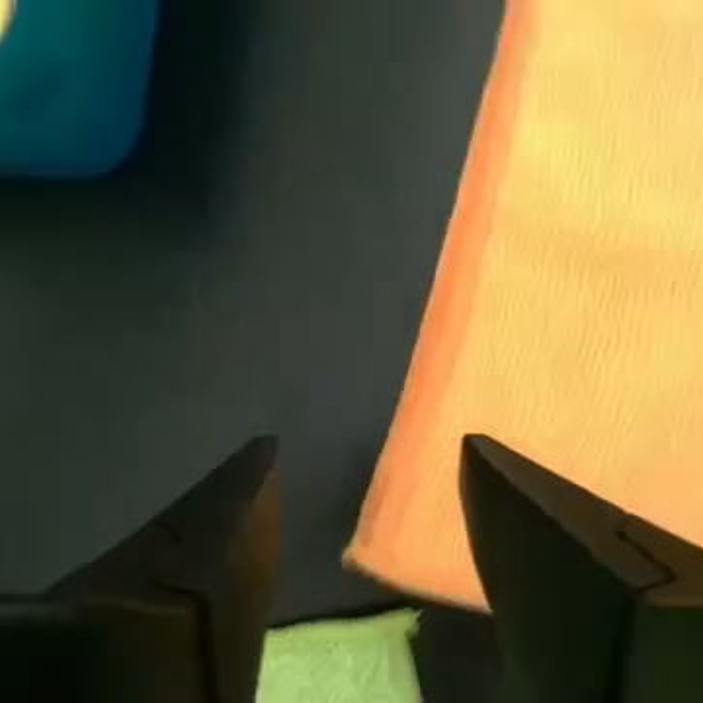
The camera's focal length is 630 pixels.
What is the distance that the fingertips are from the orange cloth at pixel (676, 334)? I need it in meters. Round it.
0.10
